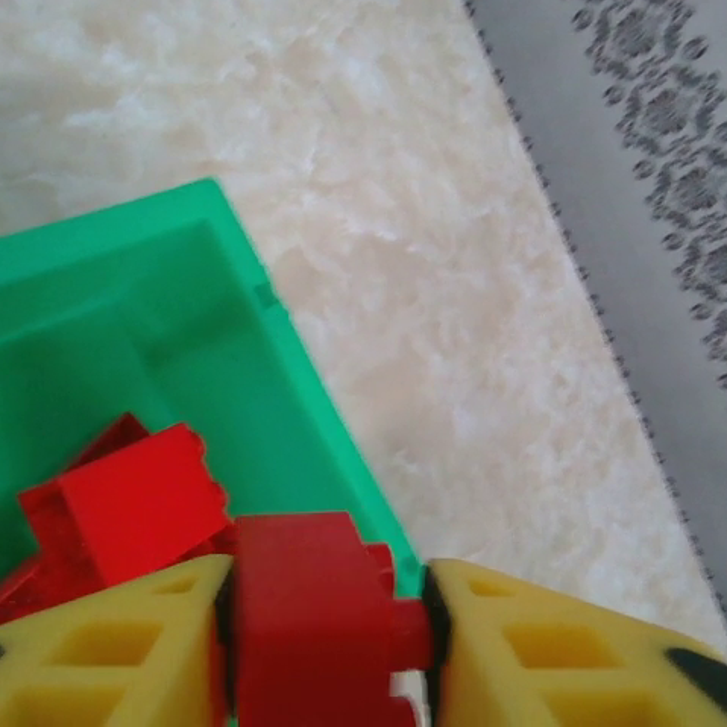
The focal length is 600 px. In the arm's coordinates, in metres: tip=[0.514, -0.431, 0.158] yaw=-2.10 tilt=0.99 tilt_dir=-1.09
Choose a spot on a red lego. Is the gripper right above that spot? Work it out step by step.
Red lego: pixel (308, 598)
Spot straight below the gripper: (331, 585)
Offset right in the image ~ -0.014 m
Offset up in the image ~ -0.001 m
Image right, in the arm's axes = (cos(yaw), sin(yaw)) = (cos(-2.10), sin(-2.10)) = (-0.505, -0.863)
Image up, in the arm's axes = (-sin(yaw), cos(yaw)) = (0.863, -0.505)
Move = offset right * image right + offset up * image up = -0.014 * (-0.505, -0.863) + (-0.001) * (0.863, -0.505) = (0.006, 0.013) m
Target = tip + move = (0.514, -0.431) + (0.006, 0.013) = (0.520, -0.418) m
Distance to move = sqrt(0.006**2 + 0.013**2) = 0.014 m
Lined up (within 0.02 m)? 0.014 < 0.02, so yes
